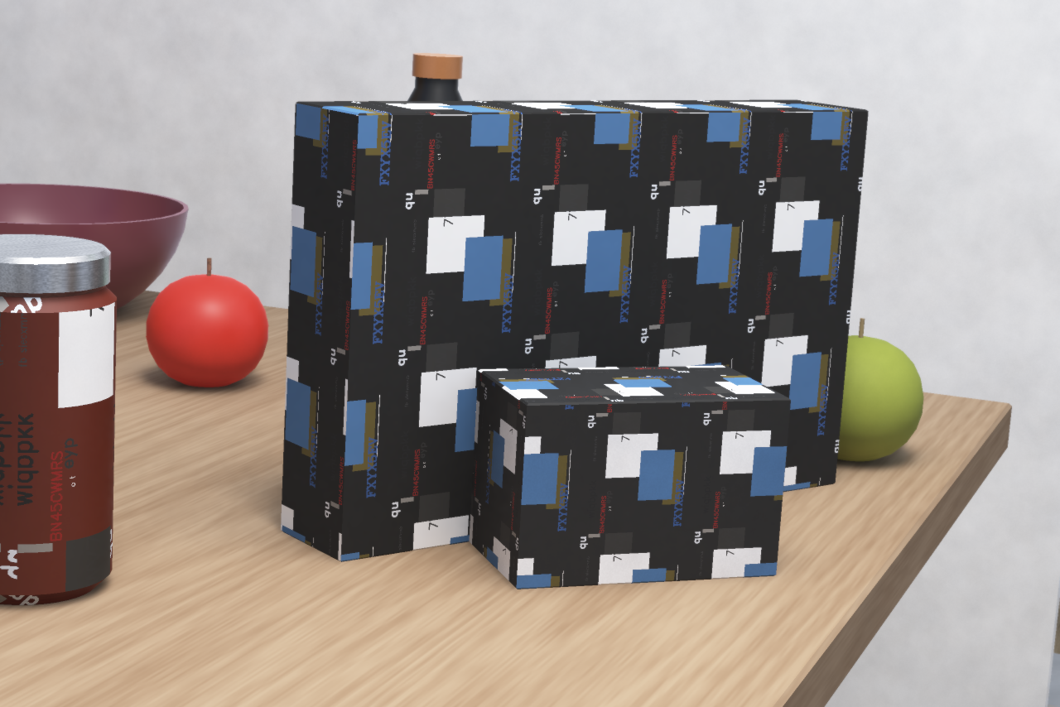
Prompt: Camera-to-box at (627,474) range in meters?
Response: 0.859 metres

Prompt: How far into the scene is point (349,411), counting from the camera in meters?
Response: 0.863 metres

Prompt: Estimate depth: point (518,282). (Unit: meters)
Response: 0.904 metres

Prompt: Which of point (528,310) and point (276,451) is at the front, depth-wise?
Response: Point (528,310)

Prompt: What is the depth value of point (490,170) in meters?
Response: 0.883 metres

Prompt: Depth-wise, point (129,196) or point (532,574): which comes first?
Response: Point (532,574)

